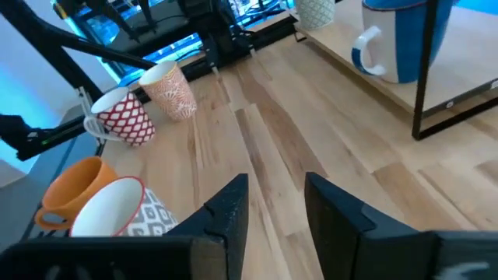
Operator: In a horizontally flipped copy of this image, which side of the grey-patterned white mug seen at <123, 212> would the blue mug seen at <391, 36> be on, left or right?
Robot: left
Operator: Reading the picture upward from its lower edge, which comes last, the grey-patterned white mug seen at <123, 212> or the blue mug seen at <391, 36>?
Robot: the blue mug
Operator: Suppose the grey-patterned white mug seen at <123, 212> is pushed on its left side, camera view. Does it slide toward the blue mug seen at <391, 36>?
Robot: yes
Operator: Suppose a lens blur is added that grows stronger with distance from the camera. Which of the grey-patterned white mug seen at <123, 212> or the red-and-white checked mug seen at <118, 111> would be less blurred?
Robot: the grey-patterned white mug
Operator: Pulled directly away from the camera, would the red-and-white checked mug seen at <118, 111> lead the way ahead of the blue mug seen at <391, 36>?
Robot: yes
